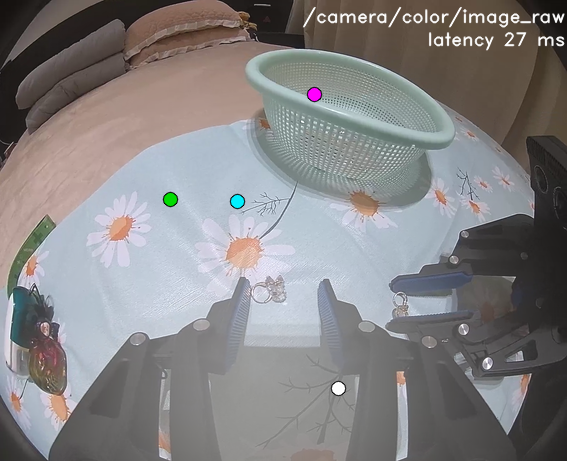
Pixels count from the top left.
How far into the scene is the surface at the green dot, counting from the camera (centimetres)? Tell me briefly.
Estimated at 14.8 cm.
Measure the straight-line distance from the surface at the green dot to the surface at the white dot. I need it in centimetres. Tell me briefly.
About 16.6 cm, straight-line.
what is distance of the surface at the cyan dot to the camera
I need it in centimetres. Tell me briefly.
Depth: 15.4 cm.
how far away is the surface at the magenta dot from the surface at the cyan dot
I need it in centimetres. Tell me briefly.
Estimated: 20.4 cm.
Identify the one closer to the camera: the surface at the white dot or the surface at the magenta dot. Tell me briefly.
the surface at the white dot
